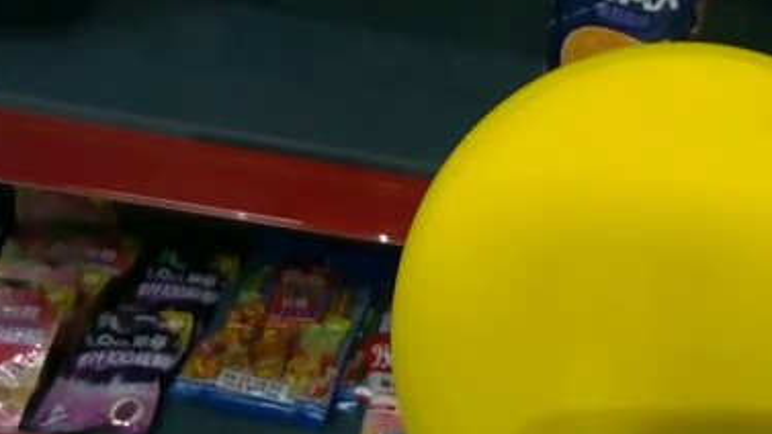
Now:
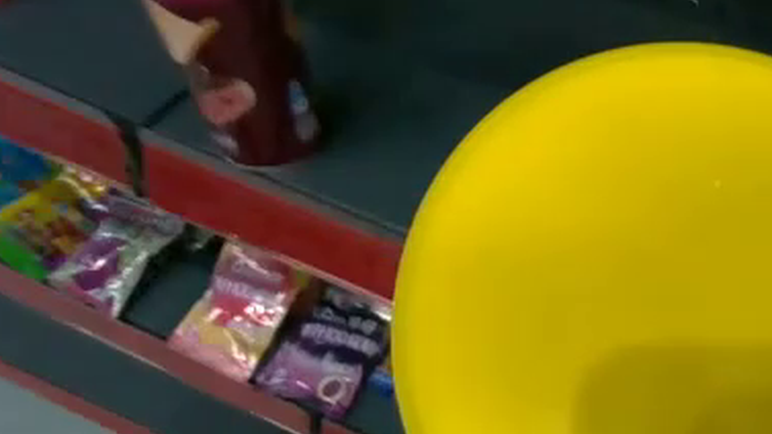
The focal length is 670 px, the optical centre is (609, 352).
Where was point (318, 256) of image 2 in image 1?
[41, 171]
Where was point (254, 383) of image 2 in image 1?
[26, 429]
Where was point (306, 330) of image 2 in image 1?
[81, 361]
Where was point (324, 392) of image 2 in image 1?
[117, 416]
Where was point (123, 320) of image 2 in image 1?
out of view
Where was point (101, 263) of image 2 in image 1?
out of view
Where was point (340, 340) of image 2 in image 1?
[126, 361]
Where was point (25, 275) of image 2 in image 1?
out of view
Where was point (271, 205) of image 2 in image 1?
out of view
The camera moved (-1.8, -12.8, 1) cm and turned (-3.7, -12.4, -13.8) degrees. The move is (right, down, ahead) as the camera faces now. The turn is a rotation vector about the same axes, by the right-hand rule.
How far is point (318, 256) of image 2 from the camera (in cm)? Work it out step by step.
Same point in image 1: (41, 171)
Lens distortion: small
Without the rotation = (41, 171) rotated by (3.7, 12.4, 13.8) degrees = (298, 51)
Parallax in y = 51 − 256 = -205 px
Pixels from centre = 51 − 352 = -301 px
Depth = (focal length × move down − pixels from centre × move ahead) / parallax = (670 × (-12.8) − (-301) × 1) / (-205) = (-8576 − (-301)) / (-205) = -8275 / (-205) = 40.4 cm
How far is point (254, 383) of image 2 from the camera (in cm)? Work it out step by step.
Same point in image 1: (26, 429)
Lens distortion: small
Without the rotation = (26, 429) rotated by (3.7, 12.4, 13.8) degrees = (245, 273)
Parallax in y = 273 − 383 = -110 px
Pixels from centre = 273 − 352 = -79 px
Depth = (focal length × move down − pixels from centre × move ahead) / parallax = (670 × (-12.8) − (-79) × 1) / (-110) = (-8576 − (-79)) / (-110) = -8497 / (-110) = 77.2 cm
